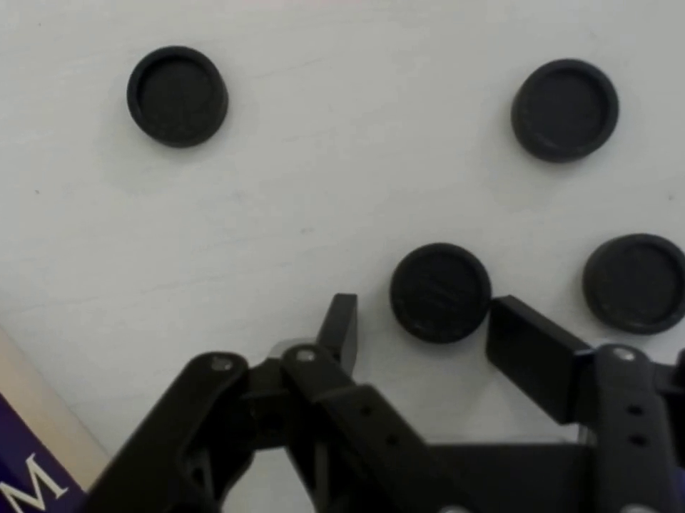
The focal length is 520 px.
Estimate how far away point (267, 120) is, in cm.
17.3
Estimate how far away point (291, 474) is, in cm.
16.8
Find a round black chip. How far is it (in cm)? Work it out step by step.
Pixel: (639, 276)
Endpoints: (638, 234), (638, 333)
Size in the image = 333 − 234 = 99 px
Physical size ≈ 3.0 cm
Depth = focal length × physical size / size in the image = 520 × 3.0 / 99 = 15.8 cm
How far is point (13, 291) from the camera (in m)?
0.17
